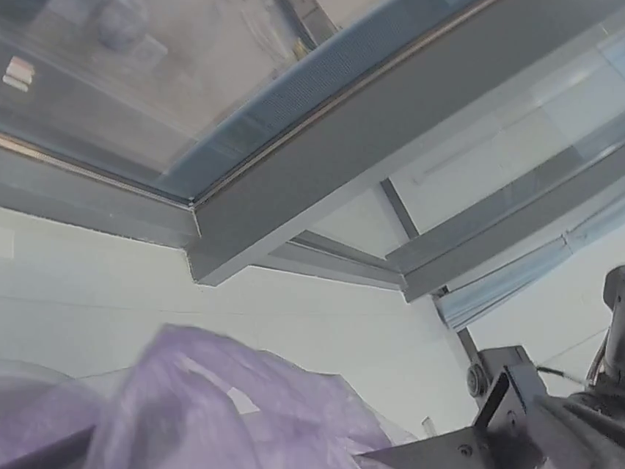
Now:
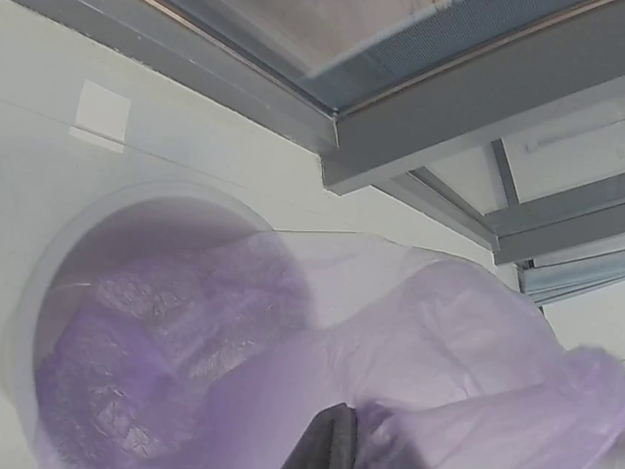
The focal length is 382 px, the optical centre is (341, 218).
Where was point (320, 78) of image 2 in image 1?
[174, 168]
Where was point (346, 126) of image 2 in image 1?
[206, 213]
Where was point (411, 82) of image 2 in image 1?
[260, 156]
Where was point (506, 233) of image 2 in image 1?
[411, 268]
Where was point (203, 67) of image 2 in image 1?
[34, 187]
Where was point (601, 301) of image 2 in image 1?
[520, 306]
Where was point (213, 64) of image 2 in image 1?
[45, 181]
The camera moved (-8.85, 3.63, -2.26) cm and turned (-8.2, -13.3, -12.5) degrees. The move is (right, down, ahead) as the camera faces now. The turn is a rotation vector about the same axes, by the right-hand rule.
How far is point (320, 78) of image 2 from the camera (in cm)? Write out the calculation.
Match in image 1: (174, 168)
Lens distortion: too large to triangulate
Depth by eye ≈ 70.1 cm
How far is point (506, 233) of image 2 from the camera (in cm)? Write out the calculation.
Match in image 1: (411, 268)
Lens distortion: too large to triangulate
Depth by eye ≈ 195.6 cm
